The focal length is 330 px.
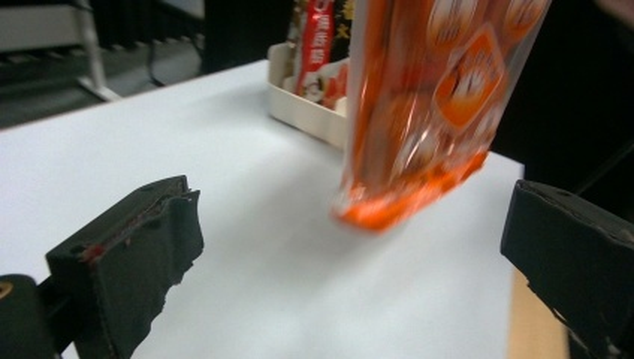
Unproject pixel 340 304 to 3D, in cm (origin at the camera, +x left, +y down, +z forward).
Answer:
(-1.8, 9.6, 25.1)

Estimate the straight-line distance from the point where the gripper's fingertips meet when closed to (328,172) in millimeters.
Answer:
274

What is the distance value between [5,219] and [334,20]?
37.3cm

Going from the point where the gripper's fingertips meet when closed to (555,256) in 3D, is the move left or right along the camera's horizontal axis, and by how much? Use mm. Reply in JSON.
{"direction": "right", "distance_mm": 42}

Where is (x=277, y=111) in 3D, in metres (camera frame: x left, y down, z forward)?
(0.055, -0.094, 0.449)

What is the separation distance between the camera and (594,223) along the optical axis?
0.211 ft

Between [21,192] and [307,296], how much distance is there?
25.7 centimetres

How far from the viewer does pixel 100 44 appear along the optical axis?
6.566 feet

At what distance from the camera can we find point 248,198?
12.76 inches

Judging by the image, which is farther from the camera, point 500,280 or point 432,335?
point 500,280

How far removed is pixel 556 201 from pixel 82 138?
1.353 ft

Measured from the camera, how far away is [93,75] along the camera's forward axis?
5.158ft

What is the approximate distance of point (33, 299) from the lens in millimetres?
50

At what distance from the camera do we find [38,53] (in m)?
1.77

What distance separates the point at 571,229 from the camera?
0.220 feet

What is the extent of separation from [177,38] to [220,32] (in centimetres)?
124.9

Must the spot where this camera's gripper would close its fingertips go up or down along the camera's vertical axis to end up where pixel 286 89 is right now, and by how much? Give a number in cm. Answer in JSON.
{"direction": "up", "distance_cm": 12.9}

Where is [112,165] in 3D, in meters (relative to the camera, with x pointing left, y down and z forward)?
(0.204, -0.015, 0.322)

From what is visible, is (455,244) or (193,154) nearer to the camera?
(455,244)

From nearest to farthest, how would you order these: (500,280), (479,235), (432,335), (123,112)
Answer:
(432,335), (500,280), (479,235), (123,112)

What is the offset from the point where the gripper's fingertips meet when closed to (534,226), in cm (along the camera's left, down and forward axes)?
(-4.1, 0.4, -3.8)

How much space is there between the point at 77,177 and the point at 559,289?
361 millimetres

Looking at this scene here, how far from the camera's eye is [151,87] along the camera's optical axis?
179.0 cm

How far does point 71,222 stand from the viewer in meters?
0.26

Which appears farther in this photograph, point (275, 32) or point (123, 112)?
point (275, 32)

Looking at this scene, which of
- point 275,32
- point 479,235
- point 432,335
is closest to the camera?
point 432,335

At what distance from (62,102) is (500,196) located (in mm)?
1853
